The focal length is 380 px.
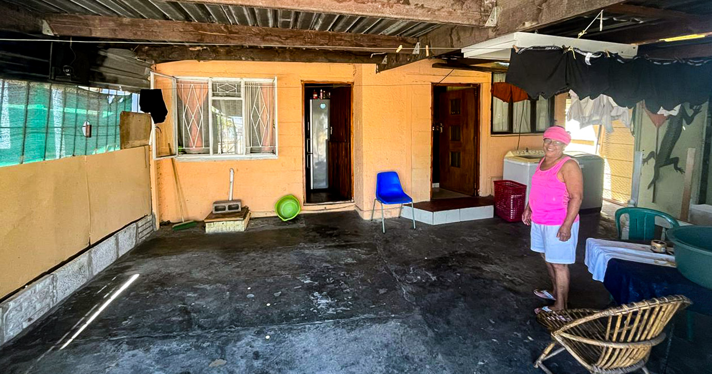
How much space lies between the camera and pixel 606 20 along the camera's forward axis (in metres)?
3.26

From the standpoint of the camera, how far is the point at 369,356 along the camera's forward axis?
245 cm

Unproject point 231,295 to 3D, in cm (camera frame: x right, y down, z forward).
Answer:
(-110, 96, 335)

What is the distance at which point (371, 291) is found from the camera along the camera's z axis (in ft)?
11.1

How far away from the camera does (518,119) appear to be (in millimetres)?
6656

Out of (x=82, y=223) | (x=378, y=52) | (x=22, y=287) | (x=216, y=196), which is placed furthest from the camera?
(x=216, y=196)

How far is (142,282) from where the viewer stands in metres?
3.62

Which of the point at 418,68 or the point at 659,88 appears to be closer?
the point at 659,88

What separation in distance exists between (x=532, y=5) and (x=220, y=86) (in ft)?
14.3

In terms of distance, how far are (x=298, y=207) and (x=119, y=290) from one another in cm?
276

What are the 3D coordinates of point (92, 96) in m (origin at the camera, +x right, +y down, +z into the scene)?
(-2.68, -0.92, 3.84)

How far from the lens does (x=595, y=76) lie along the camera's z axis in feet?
9.46

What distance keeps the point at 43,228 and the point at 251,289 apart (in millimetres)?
1752

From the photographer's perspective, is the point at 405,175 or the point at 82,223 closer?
the point at 82,223

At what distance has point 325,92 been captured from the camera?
7.12 m

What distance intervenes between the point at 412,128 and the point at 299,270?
3142mm

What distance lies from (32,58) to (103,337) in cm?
224

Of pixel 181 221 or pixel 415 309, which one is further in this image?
pixel 181 221

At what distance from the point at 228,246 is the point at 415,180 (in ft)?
9.95

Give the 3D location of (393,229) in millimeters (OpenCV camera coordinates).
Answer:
(537, 599, 5355)

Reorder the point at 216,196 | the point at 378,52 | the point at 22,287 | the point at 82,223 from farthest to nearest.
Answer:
the point at 216,196, the point at 378,52, the point at 82,223, the point at 22,287

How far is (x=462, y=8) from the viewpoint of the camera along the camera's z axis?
9.60 ft

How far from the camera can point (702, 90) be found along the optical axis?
10.1 feet
